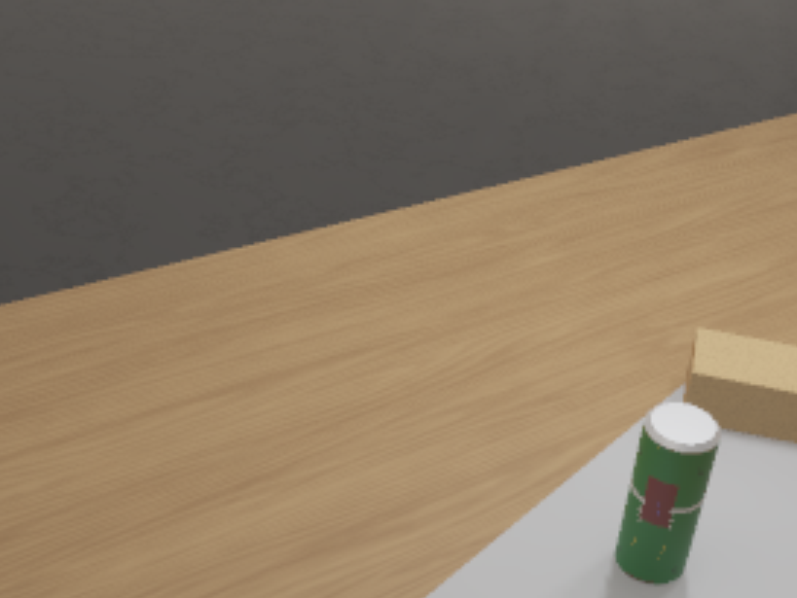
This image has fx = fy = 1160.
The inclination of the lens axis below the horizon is 33°.
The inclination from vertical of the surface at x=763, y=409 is 0°.
